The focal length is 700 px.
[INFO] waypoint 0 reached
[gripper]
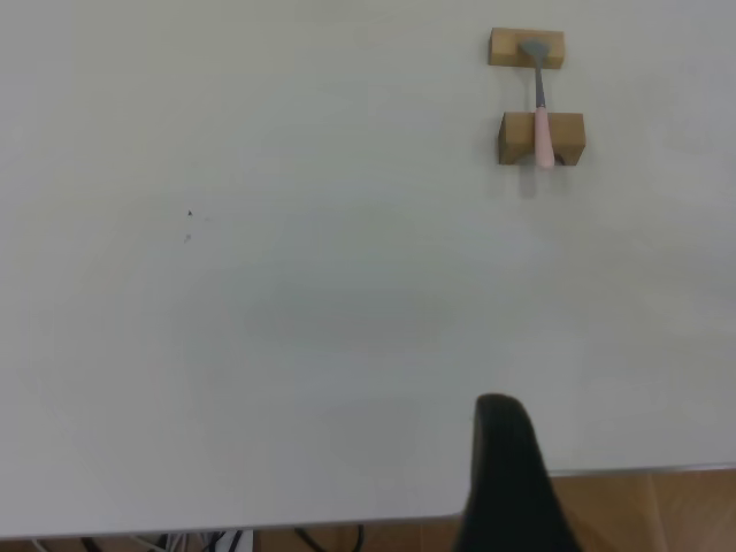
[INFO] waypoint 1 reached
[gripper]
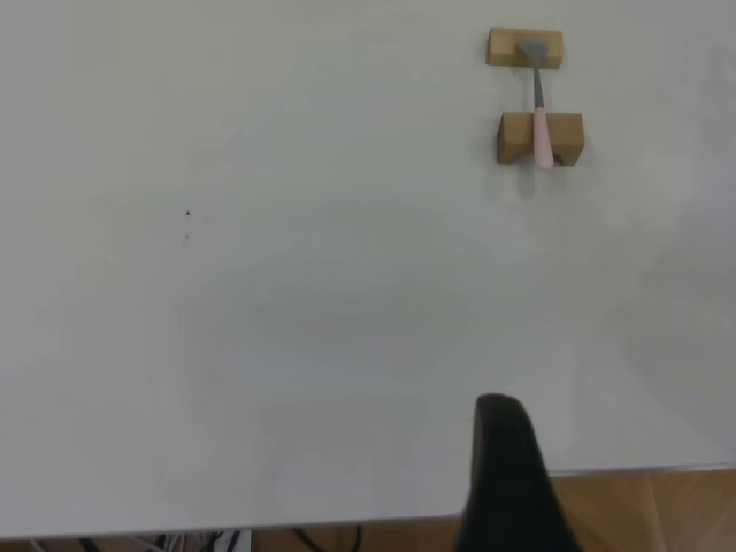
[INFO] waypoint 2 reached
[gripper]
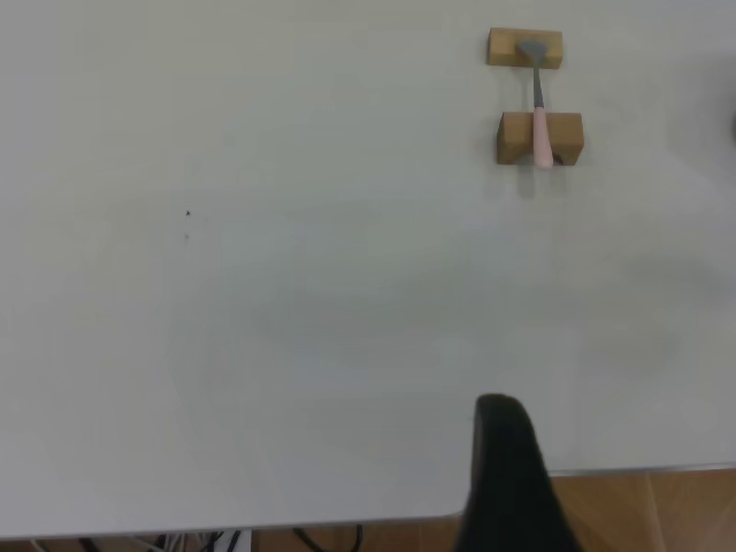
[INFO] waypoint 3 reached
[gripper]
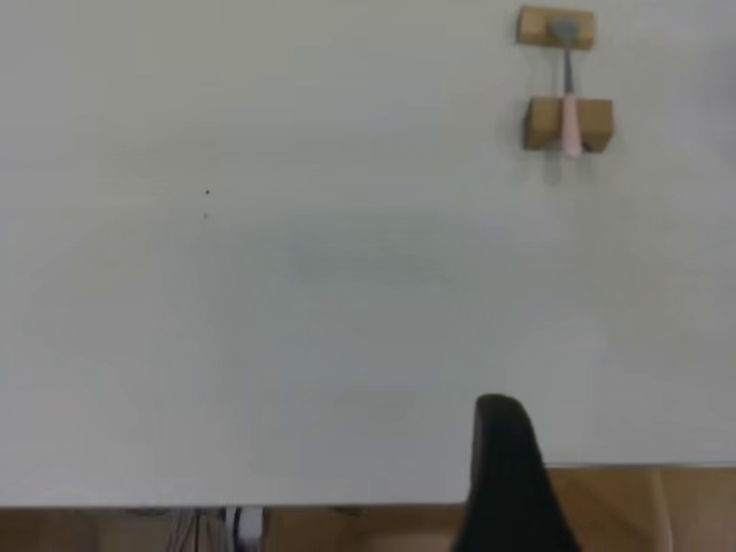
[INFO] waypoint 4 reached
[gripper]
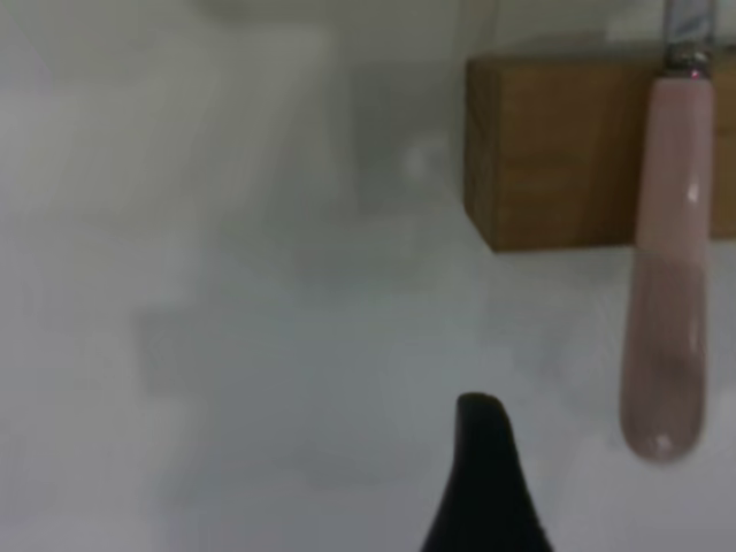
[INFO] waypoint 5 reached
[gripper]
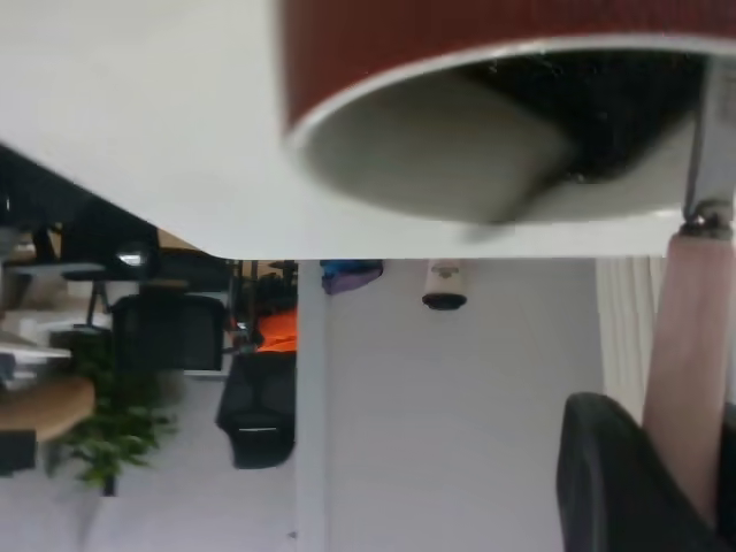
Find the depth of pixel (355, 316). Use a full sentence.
The range from the camera to pixel (355, 316) is 141.6 cm.
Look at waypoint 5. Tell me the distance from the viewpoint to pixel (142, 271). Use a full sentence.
The distance between the lens and pixel (142, 271) is 136.9 cm.
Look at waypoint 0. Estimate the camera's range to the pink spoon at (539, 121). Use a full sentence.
The pink spoon at (539, 121) sits 53.2 cm from the camera.
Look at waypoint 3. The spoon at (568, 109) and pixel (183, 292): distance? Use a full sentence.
The actual distance between the spoon at (568, 109) and pixel (183, 292) is close to 30.9 cm.
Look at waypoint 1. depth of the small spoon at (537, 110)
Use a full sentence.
From the lens, the small spoon at (537, 110) is about 53.8 cm away.
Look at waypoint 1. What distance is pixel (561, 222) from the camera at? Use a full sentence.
Pixel (561, 222) has a depth from the camera of 54.1 cm.
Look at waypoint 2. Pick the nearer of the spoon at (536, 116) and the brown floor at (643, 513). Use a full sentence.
Of the spoon at (536, 116) and the brown floor at (643, 513), the lower depth value goes to the spoon.
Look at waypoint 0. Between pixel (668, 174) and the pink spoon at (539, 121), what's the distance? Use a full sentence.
The actual distance between pixel (668, 174) and the pink spoon at (539, 121) is close to 11.7 cm.
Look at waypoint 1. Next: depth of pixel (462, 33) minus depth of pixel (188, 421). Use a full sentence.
From the viewpoint, pixel (462, 33) is farther than pixel (188, 421) by approximately 14.8 cm.
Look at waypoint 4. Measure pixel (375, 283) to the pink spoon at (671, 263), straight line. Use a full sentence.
The straight-line distance between pixel (375, 283) and the pink spoon at (671, 263) is 7.3 cm.
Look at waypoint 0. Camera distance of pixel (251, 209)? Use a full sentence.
The camera sees pixel (251, 209) at a depth of 54.1 cm.
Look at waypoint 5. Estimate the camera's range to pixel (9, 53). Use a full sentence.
The depth of pixel (9, 53) is 27.3 cm.
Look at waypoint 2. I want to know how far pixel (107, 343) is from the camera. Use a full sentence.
The z-distance from the camera to pixel (107, 343) is 49.3 cm.
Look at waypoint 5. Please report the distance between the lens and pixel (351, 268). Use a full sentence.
The distance between the lens and pixel (351, 268) is 142.5 cm.
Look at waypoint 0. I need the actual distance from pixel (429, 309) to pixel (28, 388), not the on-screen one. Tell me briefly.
Straight-line distance, pixel (429, 309) to pixel (28, 388): 27.9 cm.
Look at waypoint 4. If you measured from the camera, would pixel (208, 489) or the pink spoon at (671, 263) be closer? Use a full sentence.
Measured from the camera, the closer of pixel (208, 489) and the pink spoon at (671, 263) is the pink spoon at (671, 263).
